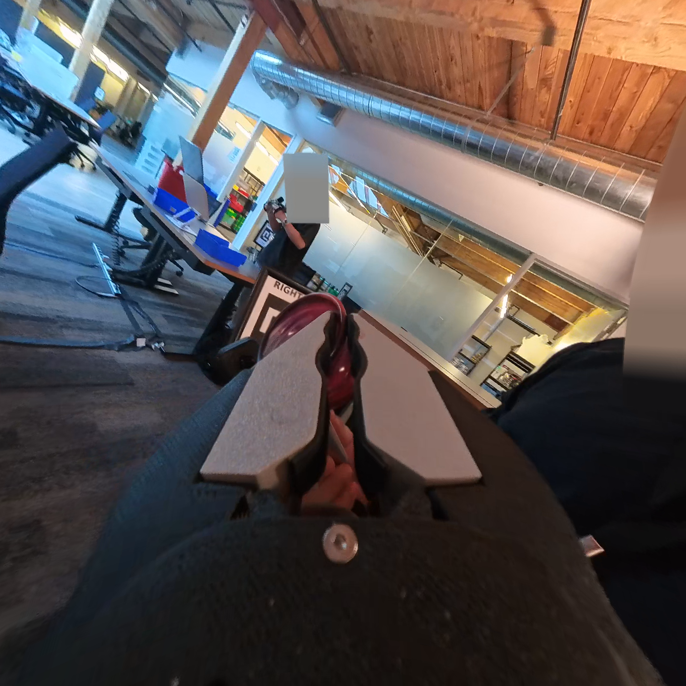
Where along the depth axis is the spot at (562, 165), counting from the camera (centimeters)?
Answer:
about 203.3 cm
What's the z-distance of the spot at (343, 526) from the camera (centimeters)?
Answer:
about 5.2 cm
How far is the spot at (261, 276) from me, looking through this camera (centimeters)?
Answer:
about 80.8 cm
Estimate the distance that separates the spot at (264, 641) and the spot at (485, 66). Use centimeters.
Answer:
about 396.5 cm
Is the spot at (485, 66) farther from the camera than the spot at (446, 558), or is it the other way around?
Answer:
the spot at (485, 66)
